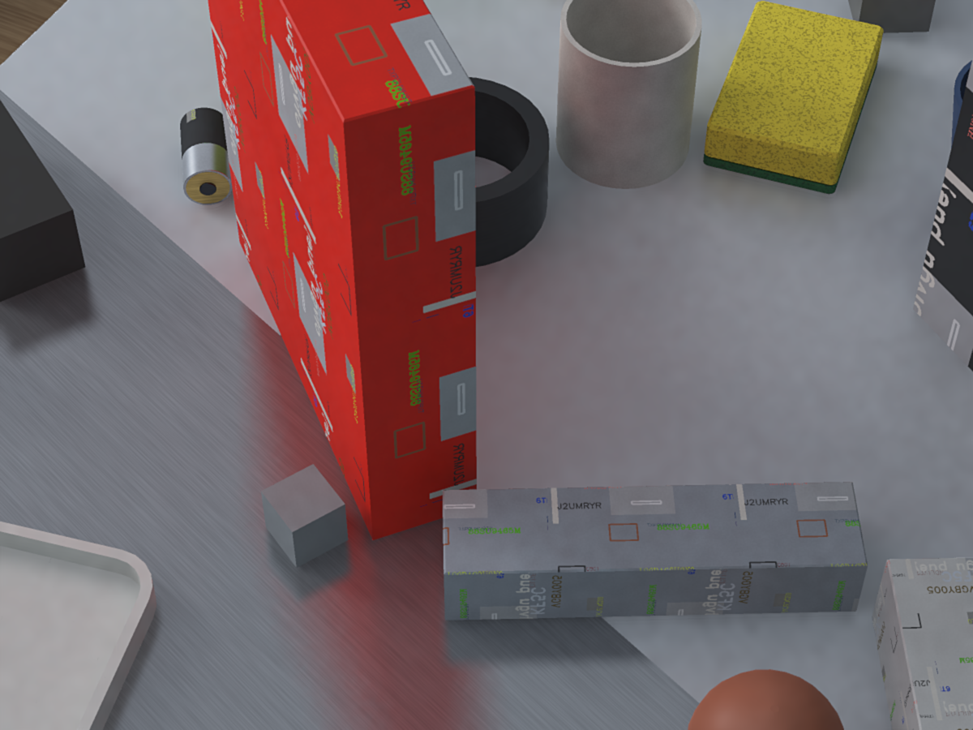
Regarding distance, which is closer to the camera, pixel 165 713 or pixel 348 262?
pixel 348 262

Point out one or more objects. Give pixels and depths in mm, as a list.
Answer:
- battery [204, 156]: 1084 mm
- cube [305, 515]: 927 mm

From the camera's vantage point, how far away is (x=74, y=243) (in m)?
1.051

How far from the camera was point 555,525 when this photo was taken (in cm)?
91.2

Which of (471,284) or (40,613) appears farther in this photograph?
(40,613)

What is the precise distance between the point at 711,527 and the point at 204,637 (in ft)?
0.766

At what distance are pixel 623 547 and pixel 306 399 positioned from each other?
19.3cm

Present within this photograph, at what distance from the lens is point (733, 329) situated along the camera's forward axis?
1.039m

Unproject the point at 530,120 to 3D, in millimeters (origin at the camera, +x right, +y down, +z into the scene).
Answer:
(23, -129, 1071)

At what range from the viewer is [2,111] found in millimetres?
1082

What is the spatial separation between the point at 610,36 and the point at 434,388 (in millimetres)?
311

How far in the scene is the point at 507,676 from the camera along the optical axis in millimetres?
905

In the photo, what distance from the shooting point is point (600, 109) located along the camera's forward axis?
1.066m

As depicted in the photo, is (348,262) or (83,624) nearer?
(348,262)

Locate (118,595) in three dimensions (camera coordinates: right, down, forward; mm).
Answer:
(-168, 105, 929)

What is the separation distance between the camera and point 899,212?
1.094 m

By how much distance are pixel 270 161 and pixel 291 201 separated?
0.031 metres

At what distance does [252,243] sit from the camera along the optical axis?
1.037 meters
